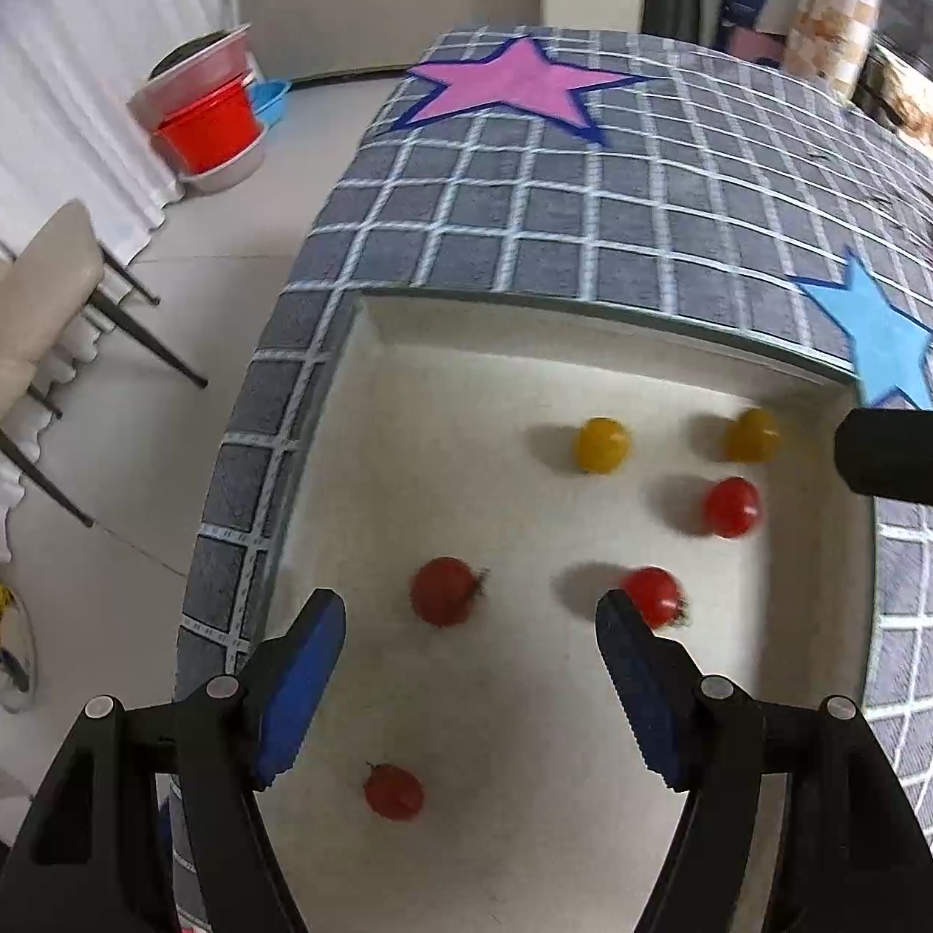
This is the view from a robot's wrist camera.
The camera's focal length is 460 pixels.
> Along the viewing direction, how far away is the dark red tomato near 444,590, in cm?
Approximately 13.7 centimetres
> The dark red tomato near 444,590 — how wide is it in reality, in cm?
Approximately 2.1 centimetres
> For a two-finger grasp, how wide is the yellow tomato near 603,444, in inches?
Approximately 0.8 inches
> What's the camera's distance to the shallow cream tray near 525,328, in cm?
Approximately 16.5 centimetres
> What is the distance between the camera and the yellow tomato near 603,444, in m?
Approximately 0.150 metres
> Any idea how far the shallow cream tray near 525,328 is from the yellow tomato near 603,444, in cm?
Approximately 5.3 centimetres
